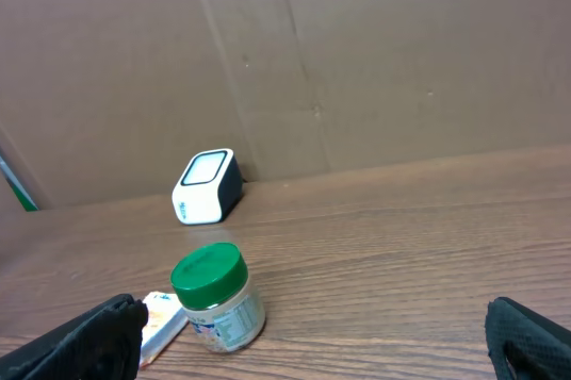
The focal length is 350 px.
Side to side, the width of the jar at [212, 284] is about 2.4 in.
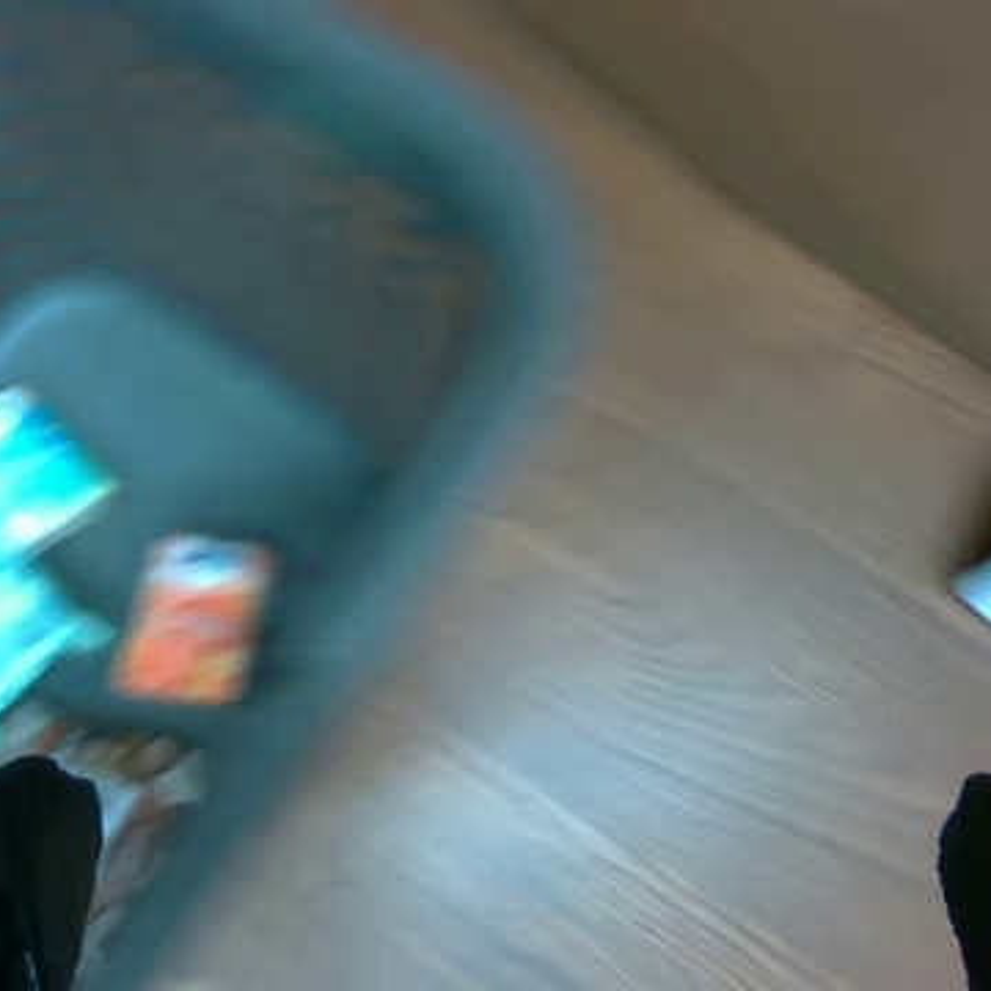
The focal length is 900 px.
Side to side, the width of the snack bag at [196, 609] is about 2.2 in.
